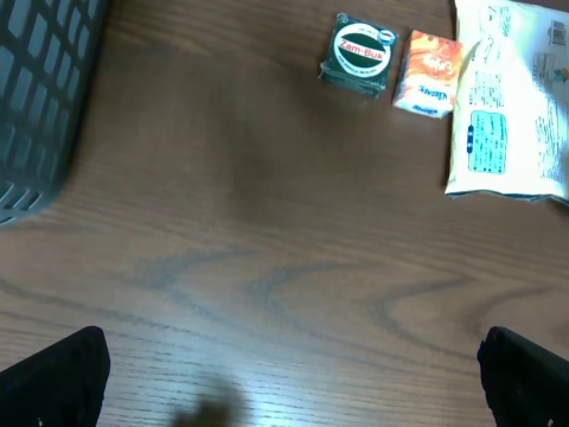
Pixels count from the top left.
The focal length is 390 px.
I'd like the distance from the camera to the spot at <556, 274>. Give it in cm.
37.8cm
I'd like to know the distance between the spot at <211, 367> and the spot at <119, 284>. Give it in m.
0.108m
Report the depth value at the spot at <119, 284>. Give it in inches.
13.2in
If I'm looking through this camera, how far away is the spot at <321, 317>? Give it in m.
0.350m
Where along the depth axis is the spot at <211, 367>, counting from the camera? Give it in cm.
33.4cm
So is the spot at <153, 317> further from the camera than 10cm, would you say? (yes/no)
yes
